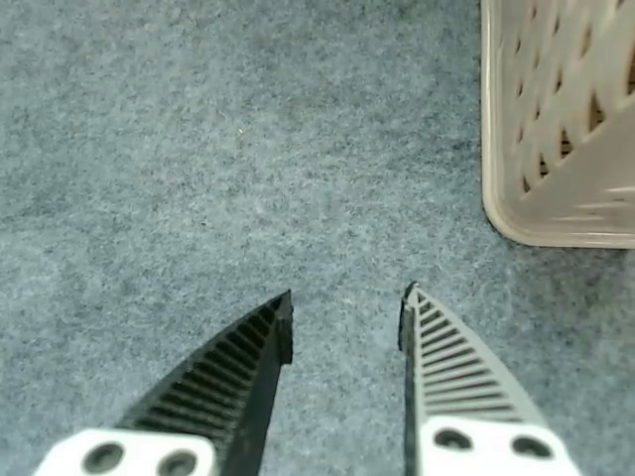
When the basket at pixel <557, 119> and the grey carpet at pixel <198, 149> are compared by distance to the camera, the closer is the basket.
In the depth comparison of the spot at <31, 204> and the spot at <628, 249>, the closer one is the spot at <628, 249>.
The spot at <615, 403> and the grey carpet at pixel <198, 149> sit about 187 millimeters from each other.
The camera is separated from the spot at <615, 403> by 156 millimeters.
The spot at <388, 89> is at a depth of 189 millimeters.
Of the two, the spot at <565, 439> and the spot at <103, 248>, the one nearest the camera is the spot at <565, 439>.
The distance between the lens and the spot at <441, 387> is 89 millimeters.
